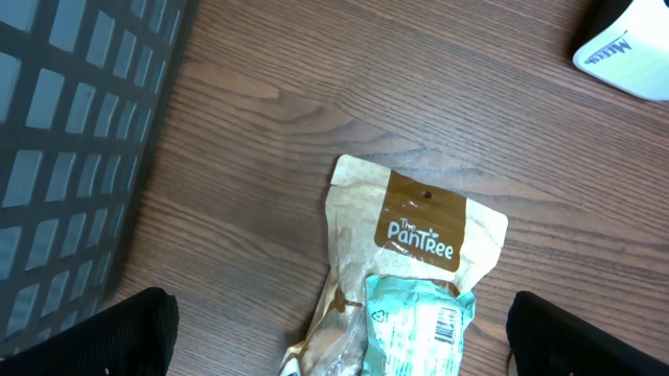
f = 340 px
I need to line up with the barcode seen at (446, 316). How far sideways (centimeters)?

7.9 cm right

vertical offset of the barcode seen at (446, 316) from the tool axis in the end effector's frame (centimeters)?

11.3 cm down

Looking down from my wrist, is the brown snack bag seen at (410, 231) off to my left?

no

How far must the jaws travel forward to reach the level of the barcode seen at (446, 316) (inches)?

4.1 in

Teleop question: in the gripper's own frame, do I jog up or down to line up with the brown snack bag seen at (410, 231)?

down

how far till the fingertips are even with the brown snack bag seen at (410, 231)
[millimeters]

146 mm

